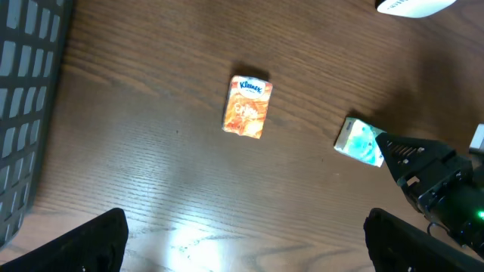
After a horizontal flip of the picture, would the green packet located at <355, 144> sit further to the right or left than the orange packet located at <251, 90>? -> left
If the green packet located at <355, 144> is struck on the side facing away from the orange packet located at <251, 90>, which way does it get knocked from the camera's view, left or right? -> left
